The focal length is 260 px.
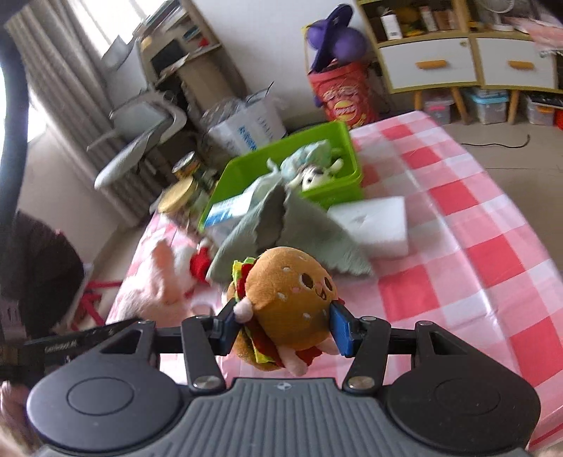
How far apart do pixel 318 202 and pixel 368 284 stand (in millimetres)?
126

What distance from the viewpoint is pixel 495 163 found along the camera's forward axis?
25.74 inches

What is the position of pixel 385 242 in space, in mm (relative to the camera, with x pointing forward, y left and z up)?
(263, -108, 1)

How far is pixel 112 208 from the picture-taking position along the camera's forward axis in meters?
1.615

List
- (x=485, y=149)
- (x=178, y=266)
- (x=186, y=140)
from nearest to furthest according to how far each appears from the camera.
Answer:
(x=178, y=266) → (x=485, y=149) → (x=186, y=140)

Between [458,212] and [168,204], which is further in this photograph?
[168,204]

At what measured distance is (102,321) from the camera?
3.146 ft

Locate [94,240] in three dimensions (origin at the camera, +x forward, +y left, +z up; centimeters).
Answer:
(151.7, 134.6, 2.2)

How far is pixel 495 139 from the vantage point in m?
0.714

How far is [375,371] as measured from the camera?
2.39 inches

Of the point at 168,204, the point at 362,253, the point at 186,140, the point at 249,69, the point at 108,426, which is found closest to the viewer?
the point at 108,426

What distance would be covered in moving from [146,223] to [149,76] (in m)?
0.971

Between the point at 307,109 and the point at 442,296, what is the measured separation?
1385 millimetres

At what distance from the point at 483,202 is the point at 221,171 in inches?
59.44

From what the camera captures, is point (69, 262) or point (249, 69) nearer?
point (69, 262)

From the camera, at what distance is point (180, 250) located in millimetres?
393

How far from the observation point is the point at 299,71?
3.831 ft

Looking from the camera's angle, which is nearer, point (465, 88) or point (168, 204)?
point (168, 204)

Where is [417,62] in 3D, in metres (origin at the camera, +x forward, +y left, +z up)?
(0.710, -0.500, 0.679)

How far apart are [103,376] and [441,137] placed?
1.699ft

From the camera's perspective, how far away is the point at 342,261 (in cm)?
27.0

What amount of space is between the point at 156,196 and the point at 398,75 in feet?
5.543

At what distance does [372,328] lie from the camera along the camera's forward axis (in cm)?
8.6
